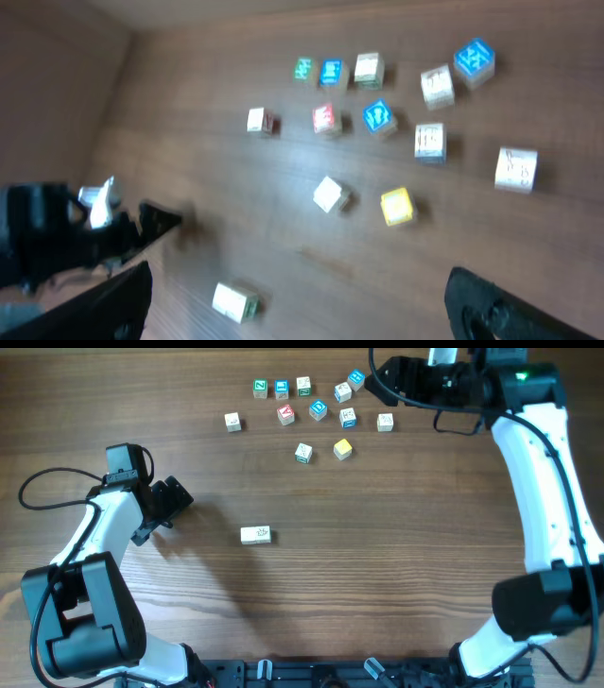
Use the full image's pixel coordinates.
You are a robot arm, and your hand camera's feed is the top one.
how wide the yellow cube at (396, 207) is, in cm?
I'd estimate 3.3 cm.
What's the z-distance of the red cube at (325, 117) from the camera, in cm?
Roughly 42.2 cm.
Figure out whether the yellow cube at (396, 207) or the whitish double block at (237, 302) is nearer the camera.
The nearer one is the yellow cube.
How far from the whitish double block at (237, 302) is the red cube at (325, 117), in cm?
Just about 28.6 cm.
